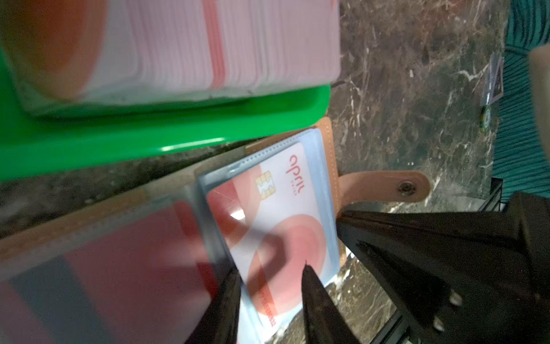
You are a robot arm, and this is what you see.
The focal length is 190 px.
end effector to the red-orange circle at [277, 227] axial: 1.3 cm
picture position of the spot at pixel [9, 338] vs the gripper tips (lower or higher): lower
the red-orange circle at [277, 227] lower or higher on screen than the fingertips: higher
